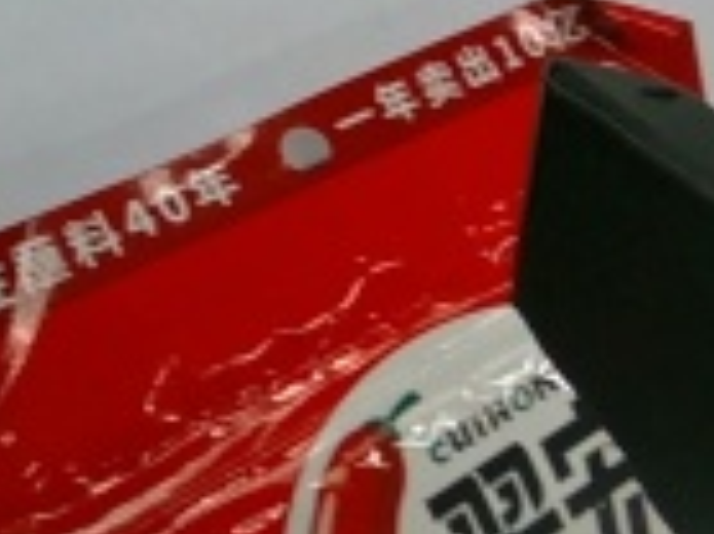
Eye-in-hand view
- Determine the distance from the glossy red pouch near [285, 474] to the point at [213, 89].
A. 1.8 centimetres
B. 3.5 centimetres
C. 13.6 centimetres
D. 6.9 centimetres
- D
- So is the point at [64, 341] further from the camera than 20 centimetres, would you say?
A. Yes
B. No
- B
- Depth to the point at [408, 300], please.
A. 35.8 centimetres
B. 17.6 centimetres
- B
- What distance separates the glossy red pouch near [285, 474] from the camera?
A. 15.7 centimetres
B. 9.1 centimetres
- A
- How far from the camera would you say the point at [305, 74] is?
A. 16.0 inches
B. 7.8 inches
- B
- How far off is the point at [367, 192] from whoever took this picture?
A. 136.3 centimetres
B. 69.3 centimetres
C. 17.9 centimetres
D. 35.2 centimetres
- C
